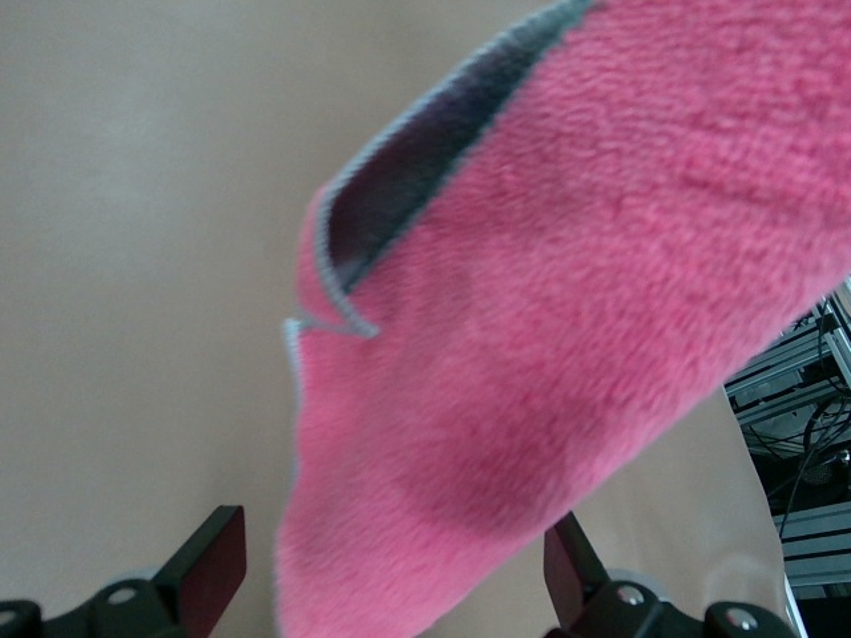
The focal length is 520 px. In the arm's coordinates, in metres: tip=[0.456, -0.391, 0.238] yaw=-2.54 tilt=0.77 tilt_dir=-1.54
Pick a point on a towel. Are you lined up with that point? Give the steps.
Towel: pixel (557, 344)
Going straight down, the gripper lands at: (397, 519)
Gap right in the image ≈ 0.007 m
Gap up in the image ≈ 0.028 m
Image right, in the arm's axes = (cos(yaw), sin(yaw)) = (cos(-2.54), sin(-2.54)) = (-0.824, -0.566)
Image up, in the arm's axes = (-sin(yaw), cos(yaw)) = (0.566, -0.824)
Move = gap right * image right + gap up * image up = 0.007 * (-0.824, -0.566) + 0.028 * (0.566, -0.824) = (0.010, -0.027) m
Goal = tip + move = (0.456, -0.391) + (0.010, -0.027) = (0.466, -0.418) m
Length of the move = sqrt(0.010^2 + (-0.027)^2) = 0.029 m
Lined up (within 0.02 m)? 0.029 >= 0.02, so no
